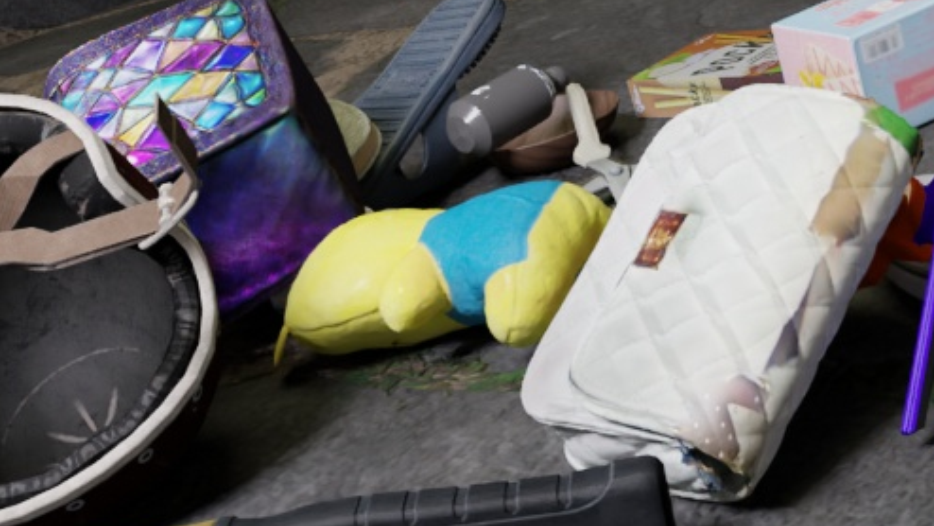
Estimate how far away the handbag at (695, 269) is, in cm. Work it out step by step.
Edge pixels: (777, 85), (582, 469)
Real size ≈ 19.7 cm
Size in the image = √((777 - 582)² + (469 - 85)²) = 431 px
Focal length ≈ 1730 px
Distance from the camera = focal length · real size / size in the image = 1730 · 19.7 / 431 = 79.1 cm
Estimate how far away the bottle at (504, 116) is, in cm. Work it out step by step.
Edge pixels: (449, 141), (560, 70)
Real size ≈ 9.8 cm
Size in the image = √((560 - 449)² + (141 - 70)²) = 132 px
Distance from the camera = focal length · real size / size in the image = 1730 · 9.8 / 132 = 128.4 cm
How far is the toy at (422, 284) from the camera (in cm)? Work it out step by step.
Edge pixels: (274, 360), (611, 210)
Real size ≈ 21.9 cm
Size in the image = √((611 - 274)² + (360 - 210)²) = 369 px
Distance from the camera = focal length · real size / size in the image = 1730 · 21.9 / 369 = 102.7 cm
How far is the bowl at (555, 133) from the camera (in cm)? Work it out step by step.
Edge pixels: (511, 177), (611, 90)
Real size ≈ 10.1 cm
Size in the image = √((611 - 511)² + (177 - 90)²) = 133 px
Distance from the camera = focal length · real size / size in the image = 1730 · 10.1 / 133 = 131.4 cm
